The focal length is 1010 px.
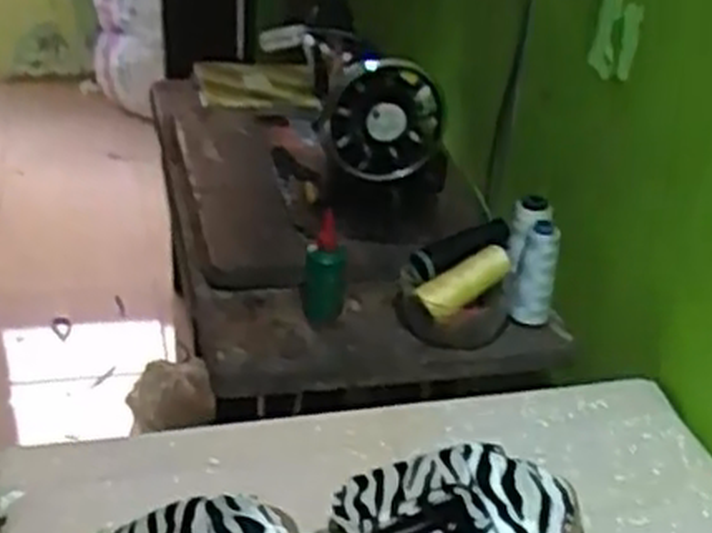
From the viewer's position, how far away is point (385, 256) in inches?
44.60

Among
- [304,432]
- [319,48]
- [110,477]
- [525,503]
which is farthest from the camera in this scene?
[319,48]

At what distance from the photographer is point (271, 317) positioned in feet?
3.59

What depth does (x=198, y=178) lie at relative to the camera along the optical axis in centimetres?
126.7

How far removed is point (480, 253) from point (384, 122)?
183 mm

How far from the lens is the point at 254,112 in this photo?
1.48 m

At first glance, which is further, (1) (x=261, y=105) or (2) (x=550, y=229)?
(1) (x=261, y=105)

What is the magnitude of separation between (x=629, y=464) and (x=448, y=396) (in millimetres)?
179

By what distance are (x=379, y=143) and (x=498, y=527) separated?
0.54 metres

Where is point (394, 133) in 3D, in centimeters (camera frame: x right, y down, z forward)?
(4.2, -14.4, 111.4)

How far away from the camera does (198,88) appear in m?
1.58

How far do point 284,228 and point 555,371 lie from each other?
0.38 meters

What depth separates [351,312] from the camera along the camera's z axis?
110.7cm

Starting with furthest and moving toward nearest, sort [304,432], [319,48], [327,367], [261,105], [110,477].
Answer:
1. [261,105]
2. [319,48]
3. [327,367]
4. [304,432]
5. [110,477]

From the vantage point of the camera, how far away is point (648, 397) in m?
0.96

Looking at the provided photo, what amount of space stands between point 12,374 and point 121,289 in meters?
0.35

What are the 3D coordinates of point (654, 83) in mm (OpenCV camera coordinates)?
(307, -186, 1043)

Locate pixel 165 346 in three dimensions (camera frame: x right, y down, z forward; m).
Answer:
(-0.485, 0.204, 2.577)

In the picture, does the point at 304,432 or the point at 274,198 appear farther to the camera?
the point at 274,198

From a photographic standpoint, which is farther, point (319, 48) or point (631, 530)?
point (319, 48)

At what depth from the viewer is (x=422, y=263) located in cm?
104.3

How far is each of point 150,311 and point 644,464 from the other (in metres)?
1.93

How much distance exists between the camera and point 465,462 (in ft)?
2.43
